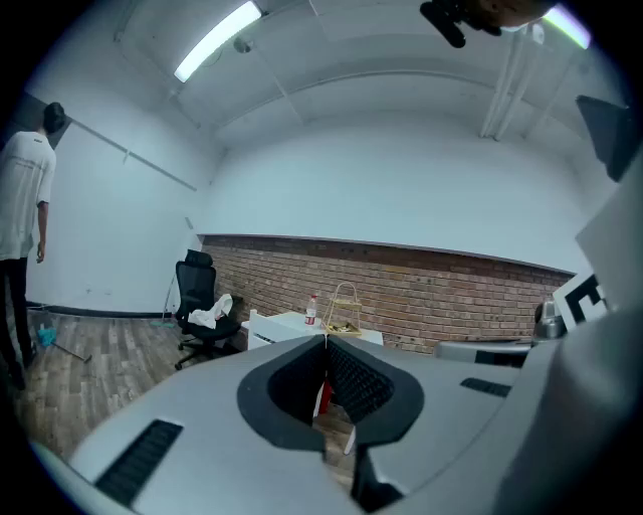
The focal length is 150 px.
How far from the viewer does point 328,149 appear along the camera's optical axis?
55.06 inches

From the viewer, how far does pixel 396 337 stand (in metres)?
1.026

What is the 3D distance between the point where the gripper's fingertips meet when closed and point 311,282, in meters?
1.251

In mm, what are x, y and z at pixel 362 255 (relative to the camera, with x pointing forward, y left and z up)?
(1237, -325, 34)

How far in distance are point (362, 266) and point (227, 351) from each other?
5.772ft

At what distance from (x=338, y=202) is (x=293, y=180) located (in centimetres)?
59.6

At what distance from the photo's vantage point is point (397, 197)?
107.8 centimetres

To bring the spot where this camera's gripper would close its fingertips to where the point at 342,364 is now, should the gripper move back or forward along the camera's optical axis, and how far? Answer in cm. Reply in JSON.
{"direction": "back", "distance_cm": 2.3}

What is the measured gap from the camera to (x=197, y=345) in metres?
1.225

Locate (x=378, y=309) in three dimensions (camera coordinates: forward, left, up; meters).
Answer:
(1.116, -0.430, -0.384)

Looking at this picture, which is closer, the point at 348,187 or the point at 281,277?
the point at 348,187

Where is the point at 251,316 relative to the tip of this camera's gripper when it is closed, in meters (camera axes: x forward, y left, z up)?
(0.637, 0.392, -0.250)

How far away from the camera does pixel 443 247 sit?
90.3 cm

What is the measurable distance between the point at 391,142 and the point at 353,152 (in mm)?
385

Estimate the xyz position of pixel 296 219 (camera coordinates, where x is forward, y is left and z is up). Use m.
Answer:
(1.365, 0.242, 0.373)

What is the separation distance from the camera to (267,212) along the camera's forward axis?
1.512 m

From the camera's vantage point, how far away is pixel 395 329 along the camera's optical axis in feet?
3.416

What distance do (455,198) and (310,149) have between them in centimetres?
150.5

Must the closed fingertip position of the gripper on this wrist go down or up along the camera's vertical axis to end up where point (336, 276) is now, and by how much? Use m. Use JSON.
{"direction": "down", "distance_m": 0.083}

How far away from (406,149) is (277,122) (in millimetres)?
1814

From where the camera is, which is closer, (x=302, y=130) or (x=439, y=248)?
(x=439, y=248)

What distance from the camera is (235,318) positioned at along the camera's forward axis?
5.215 ft

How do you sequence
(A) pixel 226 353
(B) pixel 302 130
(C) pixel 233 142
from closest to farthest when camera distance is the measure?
(A) pixel 226 353 → (B) pixel 302 130 → (C) pixel 233 142

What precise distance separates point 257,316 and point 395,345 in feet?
3.306

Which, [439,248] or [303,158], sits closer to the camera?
[439,248]

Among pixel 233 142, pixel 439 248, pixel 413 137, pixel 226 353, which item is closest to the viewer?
pixel 439 248

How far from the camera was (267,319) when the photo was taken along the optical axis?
70.4cm
